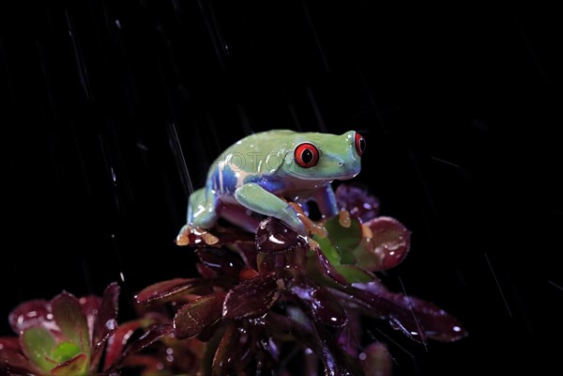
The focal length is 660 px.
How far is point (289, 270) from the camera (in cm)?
16.8
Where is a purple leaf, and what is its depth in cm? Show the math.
Pixel: (405, 312)
Edge pixels: (333, 291), (464, 336)
Size in pixels = √((464 − 333)² + (336 − 291)²) = 139 px
Physical size ≈ 3.7 cm
Depth = focal length × physical size / size in pixels = 660 × 3.7 / 139 = 17.6 cm
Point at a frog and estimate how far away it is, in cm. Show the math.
Pixel: (274, 180)
Edge pixels: (188, 210), (364, 148)
Size in pixels = √((364 − 188)² + (210 − 148)²) = 187 px
Physical size ≈ 4.8 cm
Depth = focal length × physical size / size in pixels = 660 × 4.8 / 187 = 16.9 cm
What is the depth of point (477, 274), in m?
0.242
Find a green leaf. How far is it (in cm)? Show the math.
Pixel: (71, 320)
Edge pixels: (59, 294), (88, 355)
Size in pixels = √((88 − 59)² + (355 − 294)²) = 68 px
Physical size ≈ 1.9 cm
Depth = focal length × physical size / size in pixels = 660 × 1.9 / 68 = 18.4 cm
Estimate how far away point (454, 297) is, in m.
0.244
